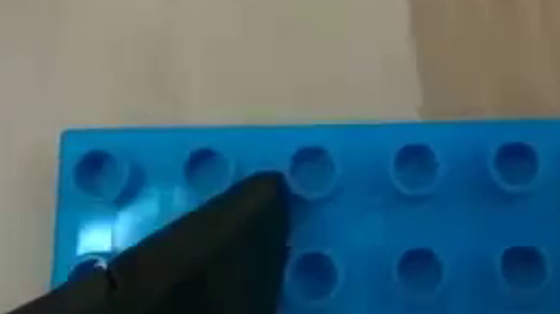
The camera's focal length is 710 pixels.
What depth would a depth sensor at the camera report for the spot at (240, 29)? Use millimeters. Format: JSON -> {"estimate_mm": 128}
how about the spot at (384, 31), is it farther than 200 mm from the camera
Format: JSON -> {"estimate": false}
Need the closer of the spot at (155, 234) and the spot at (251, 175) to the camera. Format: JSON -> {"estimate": "spot at (155, 234)"}
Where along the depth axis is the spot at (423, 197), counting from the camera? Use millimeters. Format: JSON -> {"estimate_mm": 110}
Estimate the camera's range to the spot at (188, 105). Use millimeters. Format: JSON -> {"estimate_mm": 127}
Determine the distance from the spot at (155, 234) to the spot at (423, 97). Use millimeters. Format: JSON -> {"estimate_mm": 56}
